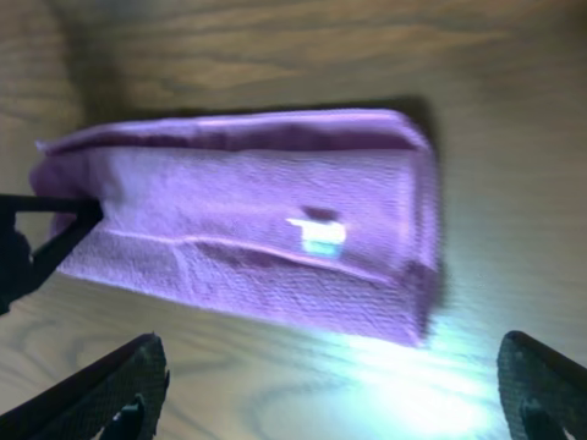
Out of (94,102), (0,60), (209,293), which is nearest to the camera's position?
(209,293)

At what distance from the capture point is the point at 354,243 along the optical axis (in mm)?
207

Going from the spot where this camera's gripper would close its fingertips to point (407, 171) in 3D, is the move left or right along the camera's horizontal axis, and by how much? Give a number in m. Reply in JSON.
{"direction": "right", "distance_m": 0.046}

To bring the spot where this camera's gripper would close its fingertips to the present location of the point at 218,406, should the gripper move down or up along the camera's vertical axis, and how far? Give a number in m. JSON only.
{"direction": "down", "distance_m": 0.102}

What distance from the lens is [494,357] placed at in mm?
186

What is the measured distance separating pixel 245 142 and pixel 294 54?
2.21 inches

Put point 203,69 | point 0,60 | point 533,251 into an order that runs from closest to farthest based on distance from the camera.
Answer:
point 533,251, point 203,69, point 0,60

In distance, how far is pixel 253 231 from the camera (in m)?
0.24

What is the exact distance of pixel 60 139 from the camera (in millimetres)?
314

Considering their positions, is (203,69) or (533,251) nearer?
(533,251)

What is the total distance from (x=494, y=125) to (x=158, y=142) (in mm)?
203

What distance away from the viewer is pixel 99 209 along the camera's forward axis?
0.30m

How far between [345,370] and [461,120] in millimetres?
153

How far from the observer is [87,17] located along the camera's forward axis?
289 mm

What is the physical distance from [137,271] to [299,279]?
0.14 m

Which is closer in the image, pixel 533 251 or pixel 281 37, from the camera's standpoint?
pixel 533 251

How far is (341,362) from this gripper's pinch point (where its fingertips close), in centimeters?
14.8

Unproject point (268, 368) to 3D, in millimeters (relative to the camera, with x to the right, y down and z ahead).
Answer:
(-16, 98, 264)

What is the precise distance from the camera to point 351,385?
23.2cm

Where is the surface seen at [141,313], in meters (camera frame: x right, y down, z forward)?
(-0.118, 0.073, 0.321)

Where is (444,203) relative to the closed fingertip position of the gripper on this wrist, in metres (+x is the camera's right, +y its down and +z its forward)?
(0.065, -0.042, 0.090)

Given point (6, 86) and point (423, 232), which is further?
point (6, 86)

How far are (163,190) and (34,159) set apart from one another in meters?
0.17

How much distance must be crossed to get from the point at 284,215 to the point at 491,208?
108mm

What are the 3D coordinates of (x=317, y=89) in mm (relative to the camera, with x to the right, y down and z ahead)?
(13, -69, 208)

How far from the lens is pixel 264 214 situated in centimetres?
23.1

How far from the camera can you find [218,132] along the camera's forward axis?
9.53 inches
